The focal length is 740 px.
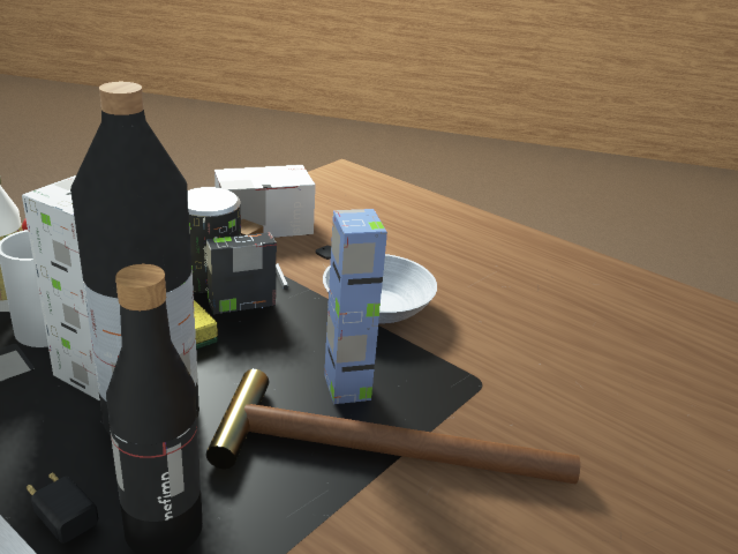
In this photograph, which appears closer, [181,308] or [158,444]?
[158,444]

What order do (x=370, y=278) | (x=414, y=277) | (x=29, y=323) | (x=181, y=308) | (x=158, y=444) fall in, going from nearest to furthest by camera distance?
(x=158, y=444) → (x=181, y=308) → (x=370, y=278) → (x=29, y=323) → (x=414, y=277)

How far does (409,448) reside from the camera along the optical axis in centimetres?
66.1

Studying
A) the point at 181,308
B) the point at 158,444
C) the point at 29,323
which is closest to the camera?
the point at 158,444

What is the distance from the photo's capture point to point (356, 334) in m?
0.694

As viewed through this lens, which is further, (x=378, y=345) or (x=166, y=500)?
(x=378, y=345)

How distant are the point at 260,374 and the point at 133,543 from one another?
0.678 ft

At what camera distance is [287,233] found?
3.381 ft

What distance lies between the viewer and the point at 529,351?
2.742 feet

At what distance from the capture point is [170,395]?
498 mm

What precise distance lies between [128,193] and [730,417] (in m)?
0.623

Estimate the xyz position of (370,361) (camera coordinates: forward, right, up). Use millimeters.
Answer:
(715, 2, -82)

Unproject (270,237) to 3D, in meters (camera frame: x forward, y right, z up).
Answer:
(0.846, -0.112, 0.045)

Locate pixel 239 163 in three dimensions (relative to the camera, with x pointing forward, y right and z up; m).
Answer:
(2.865, -0.502, 0.439)

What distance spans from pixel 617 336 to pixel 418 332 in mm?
239

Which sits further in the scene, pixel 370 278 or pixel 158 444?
pixel 370 278

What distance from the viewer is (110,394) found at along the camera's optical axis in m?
0.502

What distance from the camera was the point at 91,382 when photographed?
704 mm

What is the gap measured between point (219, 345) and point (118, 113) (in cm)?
32.6

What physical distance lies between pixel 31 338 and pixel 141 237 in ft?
0.950

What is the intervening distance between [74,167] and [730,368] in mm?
2444

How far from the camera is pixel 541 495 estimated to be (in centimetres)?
64.7

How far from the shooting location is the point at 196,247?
33.59 inches
